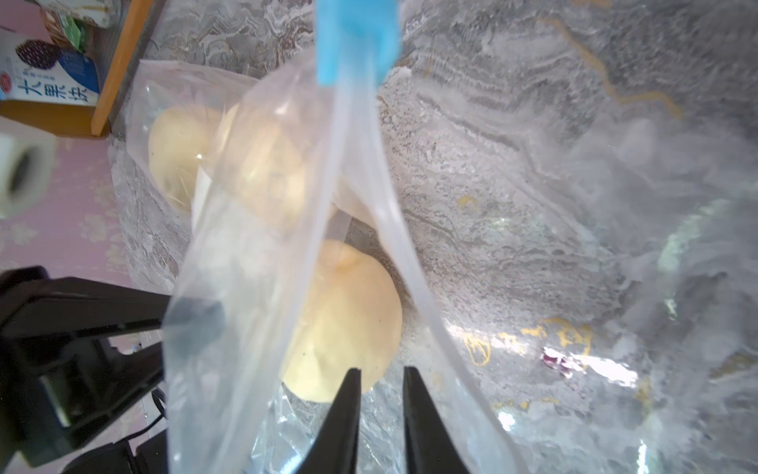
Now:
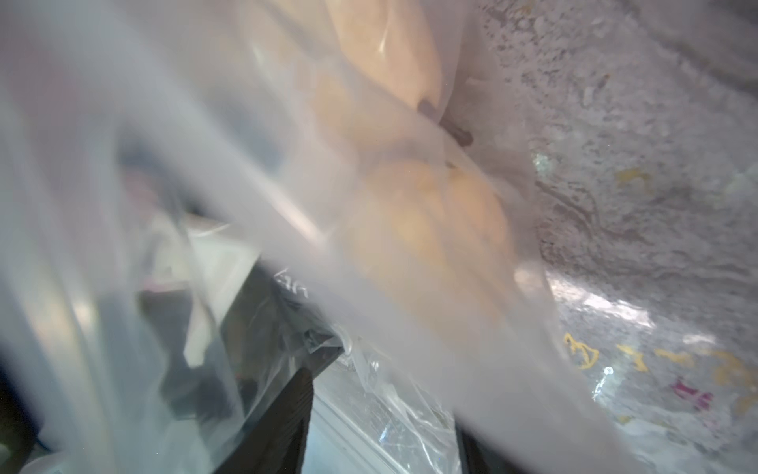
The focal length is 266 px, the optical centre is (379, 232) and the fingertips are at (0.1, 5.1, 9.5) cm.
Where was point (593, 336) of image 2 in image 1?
[482, 330]
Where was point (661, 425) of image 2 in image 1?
[548, 401]
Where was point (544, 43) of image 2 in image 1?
[399, 128]
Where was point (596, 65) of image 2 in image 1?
[428, 137]
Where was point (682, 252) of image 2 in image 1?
[508, 247]
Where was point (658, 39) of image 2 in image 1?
[452, 120]
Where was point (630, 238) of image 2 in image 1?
[478, 243]
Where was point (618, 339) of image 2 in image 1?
[497, 328]
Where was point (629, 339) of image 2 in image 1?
[503, 326]
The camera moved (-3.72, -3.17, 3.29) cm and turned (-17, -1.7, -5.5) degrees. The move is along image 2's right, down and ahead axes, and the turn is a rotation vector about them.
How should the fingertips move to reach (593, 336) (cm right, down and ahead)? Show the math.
Match in image 1: (482, 330)
Lens distortion: small
Without the rotation = (482, 330) rotated by (17, 1.7, 5.5) degrees = (478, 257)
Shift in x = 478 - 593 = -115 px
Pixels from centre = 478 - 379 = 99 px
Depth = (focal length * move right - pixels from centre * move ahead) / shift = (266 * (-3.72) - 99 * 3.29) / (-115) = (-989.52 - 325.71) / (-115) = -1315.23 / (-115) = 11.4 cm
Right of the camera ~ 9.2 cm
Down from the camera ~ 4.2 cm
From the fingertips = (right, down, depth) - fingertips = (9.2, 4.2, 11.4) - (0.1, 5.1, 9.5) = (9.1, -0.9, 1.9) cm
Between the fingers? no
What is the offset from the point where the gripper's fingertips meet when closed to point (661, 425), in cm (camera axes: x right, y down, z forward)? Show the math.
Match in image 1: (548, 401)
Lens distortion: small
Without the rotation = (548, 401) rotated by (17, 1.7, 5.5) degrees = (524, 321)
Shift in x = 524 - 661 = -137 px
Pixels from centre = 524 - 379 = 145 px
Depth = (focal length * move right - pixels from centre * move ahead) / shift = (266 * (-3.72) - 145 * 3.29) / (-137) = (-989.52 - 477.05) / (-137) = -1466.57 / (-137) = 10.7 cm
Right of the camera ~ 11.4 cm
Down from the camera ~ 7.3 cm
From the fingertips = (right, down, depth) - fingertips = (11.4, 7.3, 10.7) - (0.1, 5.1, 9.5) = (11.3, 2.2, 1.2) cm
Between the fingers? no
